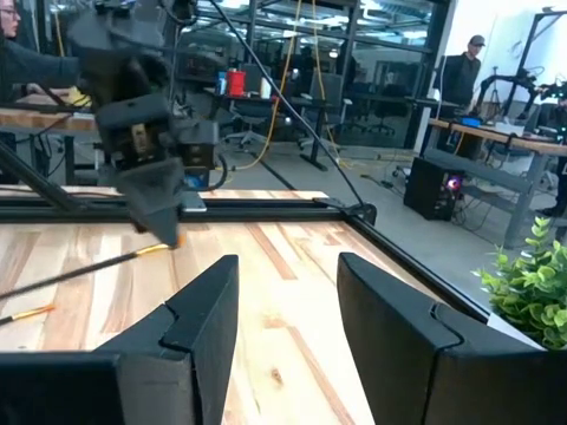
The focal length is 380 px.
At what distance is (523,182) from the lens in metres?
3.045

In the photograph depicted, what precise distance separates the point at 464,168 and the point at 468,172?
5.0cm

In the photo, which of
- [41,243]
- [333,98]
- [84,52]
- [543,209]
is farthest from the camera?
[333,98]

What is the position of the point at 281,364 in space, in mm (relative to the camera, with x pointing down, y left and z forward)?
(150, 2, 380)

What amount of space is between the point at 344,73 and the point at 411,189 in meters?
2.029

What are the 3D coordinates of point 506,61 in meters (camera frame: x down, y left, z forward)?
(-1.581, -2.331, 4.130)

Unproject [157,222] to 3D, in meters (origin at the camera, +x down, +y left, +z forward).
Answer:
(0.009, 0.113, 0.338)

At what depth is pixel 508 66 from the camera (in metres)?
4.108

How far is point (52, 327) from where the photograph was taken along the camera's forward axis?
1.222ft

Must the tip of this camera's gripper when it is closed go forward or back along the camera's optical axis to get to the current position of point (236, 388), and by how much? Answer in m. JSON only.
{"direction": "forward", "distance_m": 0.233}

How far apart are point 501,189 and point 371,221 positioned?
3211mm

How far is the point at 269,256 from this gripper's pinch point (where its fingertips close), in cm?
48.5

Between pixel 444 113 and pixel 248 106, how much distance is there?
7.155ft

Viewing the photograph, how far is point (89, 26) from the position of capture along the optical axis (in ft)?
1.061

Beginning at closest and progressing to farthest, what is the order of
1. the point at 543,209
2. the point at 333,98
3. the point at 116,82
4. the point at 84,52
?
the point at 84,52, the point at 116,82, the point at 543,209, the point at 333,98

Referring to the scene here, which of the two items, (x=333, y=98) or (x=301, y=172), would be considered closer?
(x=301, y=172)

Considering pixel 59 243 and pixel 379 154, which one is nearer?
pixel 59 243

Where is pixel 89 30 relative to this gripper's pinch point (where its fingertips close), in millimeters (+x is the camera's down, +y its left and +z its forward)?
(-177, 174, 212)

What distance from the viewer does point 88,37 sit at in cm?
31.8

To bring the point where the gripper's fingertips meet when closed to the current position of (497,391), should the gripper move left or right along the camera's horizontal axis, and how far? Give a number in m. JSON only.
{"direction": "right", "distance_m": 0.022}

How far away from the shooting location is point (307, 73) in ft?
15.923

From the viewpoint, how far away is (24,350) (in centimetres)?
34.1

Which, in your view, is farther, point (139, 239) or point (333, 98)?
point (333, 98)

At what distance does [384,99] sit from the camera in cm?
520.1

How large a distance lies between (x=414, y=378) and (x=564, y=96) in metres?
3.852

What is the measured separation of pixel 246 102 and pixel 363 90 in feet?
5.940

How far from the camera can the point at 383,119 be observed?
5314 mm
